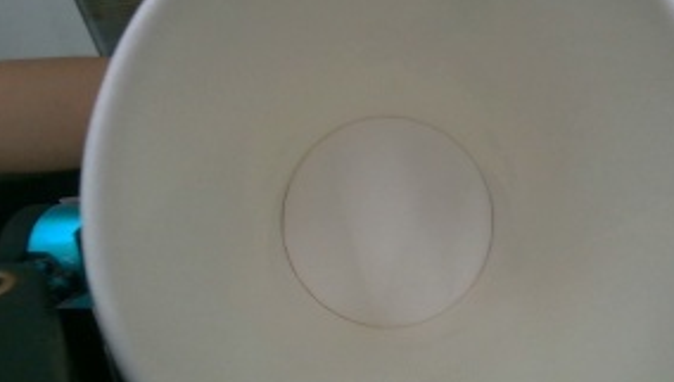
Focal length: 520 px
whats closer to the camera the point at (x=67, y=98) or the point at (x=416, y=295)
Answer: the point at (x=416, y=295)
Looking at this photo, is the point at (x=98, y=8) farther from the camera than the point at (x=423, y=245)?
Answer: yes
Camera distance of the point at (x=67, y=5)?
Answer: 196 centimeters
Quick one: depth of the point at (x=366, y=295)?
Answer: 12 centimeters
